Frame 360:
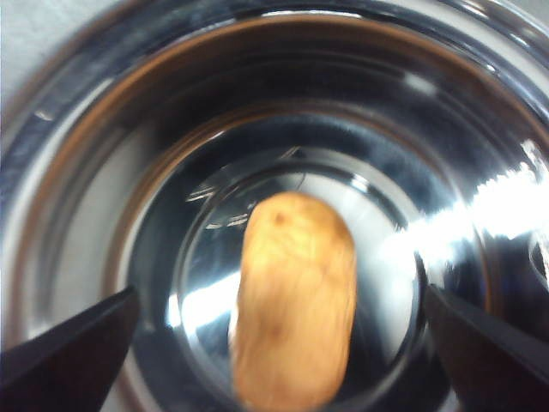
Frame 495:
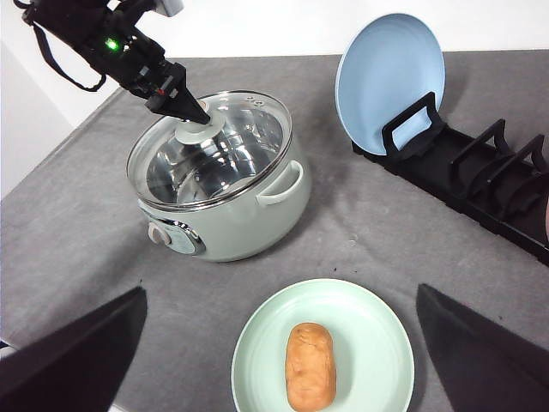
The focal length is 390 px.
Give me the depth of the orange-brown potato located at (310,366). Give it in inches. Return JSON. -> {"estimate_in": 16}
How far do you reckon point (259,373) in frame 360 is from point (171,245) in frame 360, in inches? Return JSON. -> {"estimate_in": 3}
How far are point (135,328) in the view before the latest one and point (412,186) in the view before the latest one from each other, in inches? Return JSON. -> {"estimate_in": 5}
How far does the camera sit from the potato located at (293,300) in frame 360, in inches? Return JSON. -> {"estimate_in": 6}
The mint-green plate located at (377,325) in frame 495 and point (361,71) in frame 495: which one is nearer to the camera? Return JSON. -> {"estimate": "mint-green plate located at (377,325) in frame 495"}
